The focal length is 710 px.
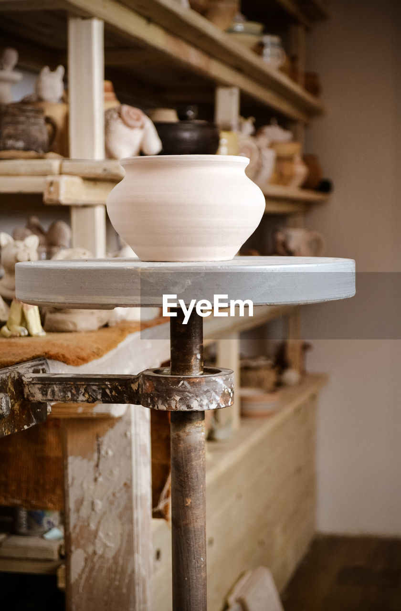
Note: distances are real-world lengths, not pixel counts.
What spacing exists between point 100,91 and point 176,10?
362mm

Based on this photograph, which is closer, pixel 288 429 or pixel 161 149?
pixel 161 149

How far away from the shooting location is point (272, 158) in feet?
8.32

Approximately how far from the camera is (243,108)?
308 cm

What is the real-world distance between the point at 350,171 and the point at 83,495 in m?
2.46

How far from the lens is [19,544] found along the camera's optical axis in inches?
64.2

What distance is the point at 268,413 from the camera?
2637 mm

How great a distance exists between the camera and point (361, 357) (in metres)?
3.38

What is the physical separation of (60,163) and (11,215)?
77 cm

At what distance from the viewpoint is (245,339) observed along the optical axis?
11.2 feet

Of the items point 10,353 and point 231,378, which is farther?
point 10,353

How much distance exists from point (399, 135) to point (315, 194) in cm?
53

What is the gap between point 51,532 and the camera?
66.1 inches

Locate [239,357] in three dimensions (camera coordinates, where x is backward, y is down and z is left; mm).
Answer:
(-3264, 239, -181)

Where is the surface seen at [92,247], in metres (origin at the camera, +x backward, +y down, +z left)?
(-1.37, -0.11, 0.21)

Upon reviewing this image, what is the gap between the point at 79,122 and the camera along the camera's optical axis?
1.39 meters

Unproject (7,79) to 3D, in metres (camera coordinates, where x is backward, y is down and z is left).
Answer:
(-1.45, -0.46, 0.40)

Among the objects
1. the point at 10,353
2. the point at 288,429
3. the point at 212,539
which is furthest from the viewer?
the point at 288,429

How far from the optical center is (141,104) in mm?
2686

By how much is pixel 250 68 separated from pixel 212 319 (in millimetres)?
878

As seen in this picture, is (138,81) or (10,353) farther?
(138,81)

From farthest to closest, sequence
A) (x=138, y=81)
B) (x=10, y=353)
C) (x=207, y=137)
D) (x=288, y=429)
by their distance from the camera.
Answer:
(x=288, y=429) > (x=138, y=81) > (x=207, y=137) > (x=10, y=353)

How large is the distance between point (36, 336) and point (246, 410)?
1.56 meters
